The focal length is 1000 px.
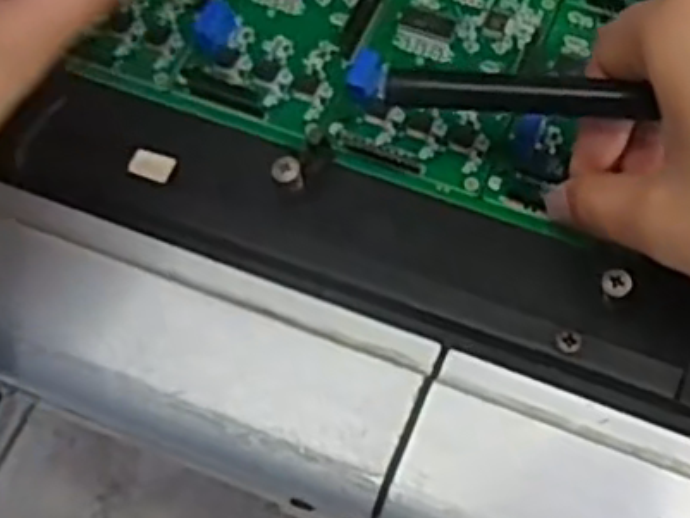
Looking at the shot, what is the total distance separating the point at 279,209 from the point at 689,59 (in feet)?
0.435

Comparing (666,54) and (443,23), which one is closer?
(666,54)

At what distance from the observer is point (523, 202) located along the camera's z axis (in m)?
0.286

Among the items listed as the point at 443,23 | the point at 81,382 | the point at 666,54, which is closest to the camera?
the point at 666,54

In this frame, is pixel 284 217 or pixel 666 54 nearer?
pixel 666 54

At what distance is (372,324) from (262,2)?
0.379 ft

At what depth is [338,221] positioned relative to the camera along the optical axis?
0.293m

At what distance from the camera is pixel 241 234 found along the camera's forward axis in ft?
0.960

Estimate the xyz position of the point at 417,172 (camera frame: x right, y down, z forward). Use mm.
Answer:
(22, -26, 295)

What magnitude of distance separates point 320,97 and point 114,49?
0.067 m

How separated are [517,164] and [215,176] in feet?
0.291

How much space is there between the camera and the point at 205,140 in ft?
1.009

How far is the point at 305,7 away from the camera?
321mm

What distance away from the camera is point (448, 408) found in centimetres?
26.1

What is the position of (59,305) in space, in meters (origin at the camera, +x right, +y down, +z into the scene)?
(-0.074, 0.011, 0.284)

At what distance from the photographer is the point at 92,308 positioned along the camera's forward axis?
28.3 cm

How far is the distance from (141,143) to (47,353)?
6.7 cm

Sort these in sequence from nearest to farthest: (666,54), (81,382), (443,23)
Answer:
(666,54) < (81,382) < (443,23)

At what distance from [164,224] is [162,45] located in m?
0.063

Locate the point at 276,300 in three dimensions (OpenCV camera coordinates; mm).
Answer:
(-18, 11, 283)

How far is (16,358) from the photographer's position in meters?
0.283

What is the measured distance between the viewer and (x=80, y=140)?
0.308 meters
